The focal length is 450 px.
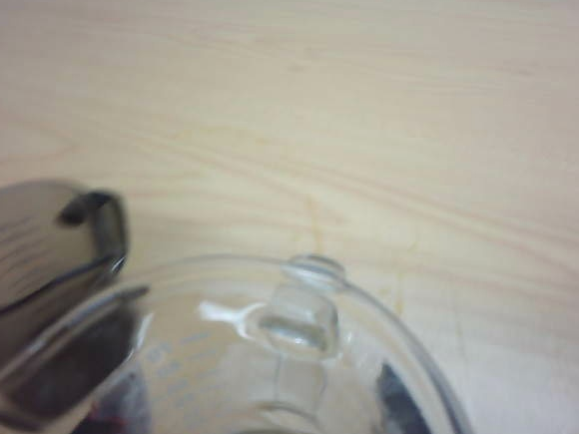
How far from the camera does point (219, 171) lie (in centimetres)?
26.9

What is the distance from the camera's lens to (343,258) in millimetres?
212

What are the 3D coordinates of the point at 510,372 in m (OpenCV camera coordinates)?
(0.082, 0.057, 0.167)

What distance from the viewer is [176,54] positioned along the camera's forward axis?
394 mm

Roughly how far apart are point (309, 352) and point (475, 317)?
0.069 meters

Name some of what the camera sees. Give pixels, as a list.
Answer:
- clear measuring cup [286,370]

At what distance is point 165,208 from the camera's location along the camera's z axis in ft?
0.811

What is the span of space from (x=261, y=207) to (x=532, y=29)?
1.027ft

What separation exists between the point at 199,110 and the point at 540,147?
223 millimetres

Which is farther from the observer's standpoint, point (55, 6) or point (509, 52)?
point (55, 6)

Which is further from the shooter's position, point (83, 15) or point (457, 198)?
point (83, 15)

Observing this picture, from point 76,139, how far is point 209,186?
109mm

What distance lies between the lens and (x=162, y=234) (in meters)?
0.232

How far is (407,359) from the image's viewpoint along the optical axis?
175mm

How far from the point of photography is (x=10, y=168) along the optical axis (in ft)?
0.925

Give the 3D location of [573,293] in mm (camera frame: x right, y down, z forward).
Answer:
(120, 33, 191)

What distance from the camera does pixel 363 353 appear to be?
0.585 feet

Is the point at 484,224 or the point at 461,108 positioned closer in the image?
the point at 484,224
